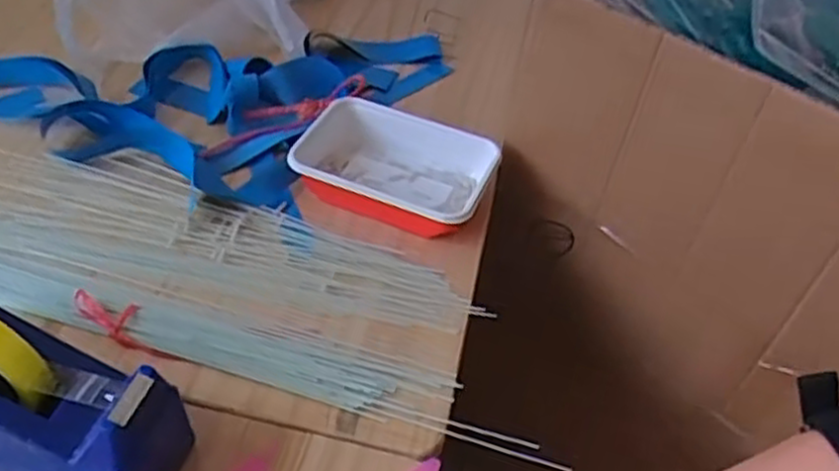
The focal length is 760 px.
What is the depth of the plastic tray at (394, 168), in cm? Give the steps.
Edge pixels: (301, 135), (480, 200)
Actual size ≈ 17.0 cm
Apparent size = √((480 − 301)² + (200 − 135)²) = 190 px
Distance from the camera = focal length × actual size ÷ apparent size = 760 × 17.0 ÷ 190 = 68.0 cm
